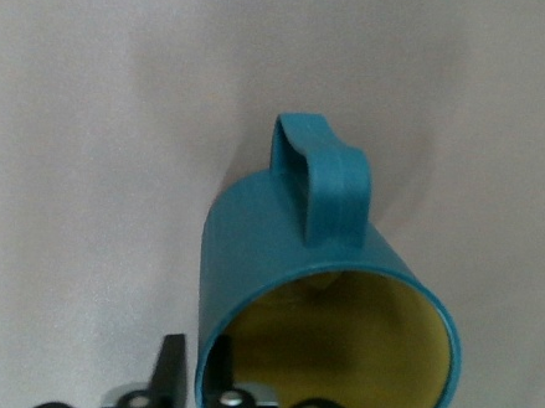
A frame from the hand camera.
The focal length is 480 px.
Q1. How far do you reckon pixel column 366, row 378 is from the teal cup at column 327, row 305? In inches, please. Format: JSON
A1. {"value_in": 1.7}

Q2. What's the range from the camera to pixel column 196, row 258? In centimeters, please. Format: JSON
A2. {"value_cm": 22.2}

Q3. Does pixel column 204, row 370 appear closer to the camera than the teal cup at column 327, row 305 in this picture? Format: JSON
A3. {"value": true}

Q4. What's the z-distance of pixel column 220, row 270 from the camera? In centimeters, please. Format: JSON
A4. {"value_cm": 15.3}

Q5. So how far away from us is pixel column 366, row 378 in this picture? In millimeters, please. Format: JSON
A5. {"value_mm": 186}

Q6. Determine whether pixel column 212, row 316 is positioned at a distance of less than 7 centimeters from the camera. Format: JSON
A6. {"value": false}

